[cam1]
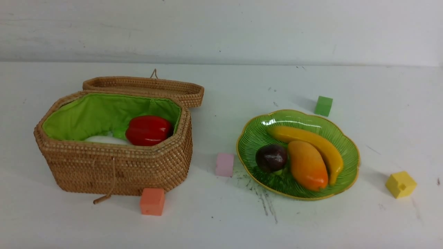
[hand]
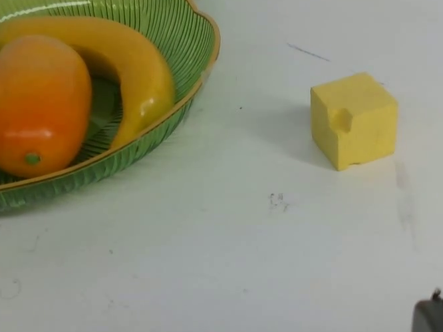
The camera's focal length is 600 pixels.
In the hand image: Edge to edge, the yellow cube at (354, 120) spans 2 inches.
